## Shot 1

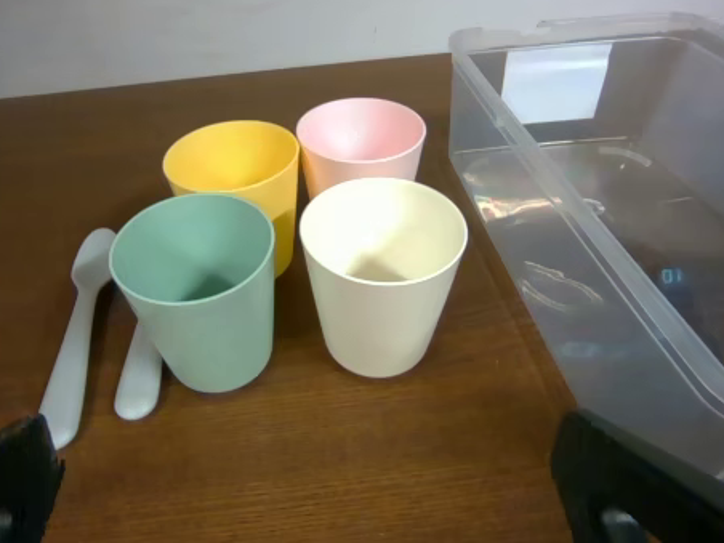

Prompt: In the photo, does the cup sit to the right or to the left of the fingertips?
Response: left

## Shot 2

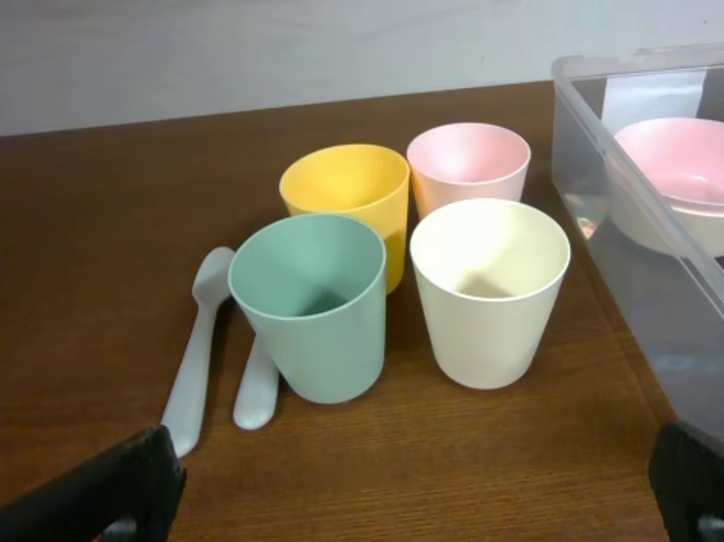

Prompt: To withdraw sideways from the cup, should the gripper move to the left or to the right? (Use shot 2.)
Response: left

